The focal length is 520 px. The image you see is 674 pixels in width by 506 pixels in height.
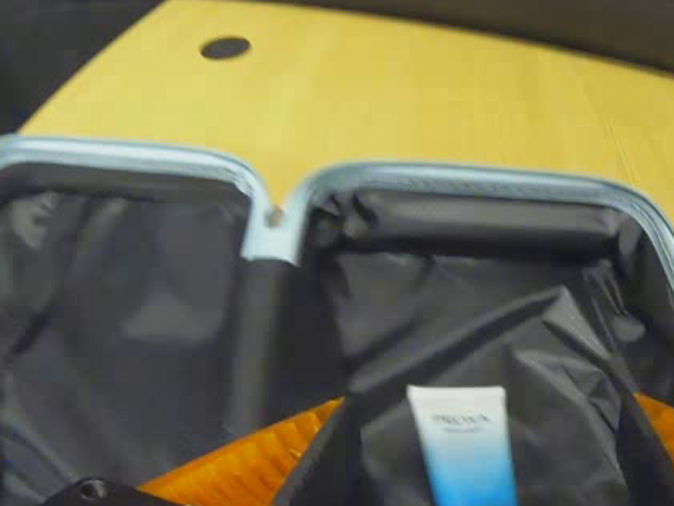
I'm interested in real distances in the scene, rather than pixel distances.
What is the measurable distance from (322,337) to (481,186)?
0.441ft

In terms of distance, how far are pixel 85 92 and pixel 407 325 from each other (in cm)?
42.4

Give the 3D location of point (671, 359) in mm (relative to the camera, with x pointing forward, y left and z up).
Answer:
(235, -179, -74)

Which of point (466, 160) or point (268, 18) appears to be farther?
point (268, 18)

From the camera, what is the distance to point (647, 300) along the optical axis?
0.867 ft

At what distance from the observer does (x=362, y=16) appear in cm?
57.9

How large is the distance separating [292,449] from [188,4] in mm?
667

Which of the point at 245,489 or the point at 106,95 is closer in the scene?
the point at 245,489

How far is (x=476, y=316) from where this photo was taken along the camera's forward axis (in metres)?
0.296

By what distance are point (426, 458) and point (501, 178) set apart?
0.607 feet

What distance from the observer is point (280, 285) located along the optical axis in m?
0.236

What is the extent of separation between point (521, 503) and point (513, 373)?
8.6 cm

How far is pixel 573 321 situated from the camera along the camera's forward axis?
0.961 ft

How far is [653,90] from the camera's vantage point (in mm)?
523

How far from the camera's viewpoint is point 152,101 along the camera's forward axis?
0.457 m

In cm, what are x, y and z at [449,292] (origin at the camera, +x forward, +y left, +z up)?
(30.8, -6.8, -2.8)

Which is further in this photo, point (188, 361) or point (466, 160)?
point (466, 160)

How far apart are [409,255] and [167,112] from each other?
0.281 metres

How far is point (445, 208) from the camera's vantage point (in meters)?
0.296

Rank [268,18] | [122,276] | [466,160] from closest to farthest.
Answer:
[122,276], [466,160], [268,18]

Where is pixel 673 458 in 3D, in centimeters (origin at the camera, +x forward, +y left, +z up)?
(8.9, -7.0, -5.6)

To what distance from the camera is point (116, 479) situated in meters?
0.212

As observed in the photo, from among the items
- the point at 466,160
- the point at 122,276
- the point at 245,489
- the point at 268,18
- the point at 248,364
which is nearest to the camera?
the point at 245,489
